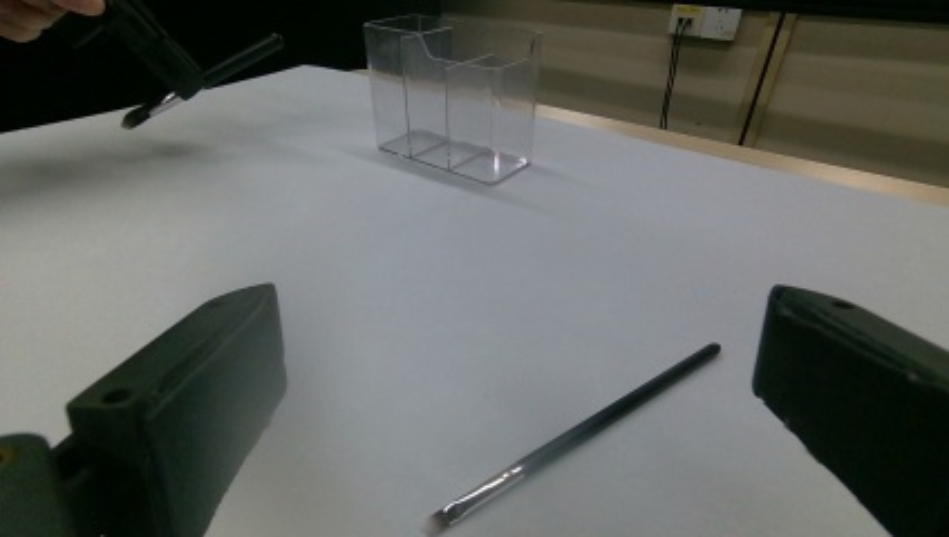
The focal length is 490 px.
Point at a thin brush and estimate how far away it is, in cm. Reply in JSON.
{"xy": [562, 446], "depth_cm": 18.3}
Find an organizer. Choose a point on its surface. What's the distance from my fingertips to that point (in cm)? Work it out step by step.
Where the fingertips would meet: pixel (511, 295), depth ≈ 11.2 cm
Organizer: pixel (453, 68), depth ≈ 33.3 cm
Ahead = object depth − fingertip depth = 33.3 − 11.2 = 22.1 cm
Right of the fingertips ≈ -2.3 cm
Down from the fingertips ≈ -14.3 cm
Straight-line distance = √(ahead² + right² + down²) = √(22.1² + (-2.3)² + (-14.3)²) = 26.4 cm
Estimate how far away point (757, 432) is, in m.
0.188
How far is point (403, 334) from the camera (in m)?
0.234
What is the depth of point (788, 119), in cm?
128.5
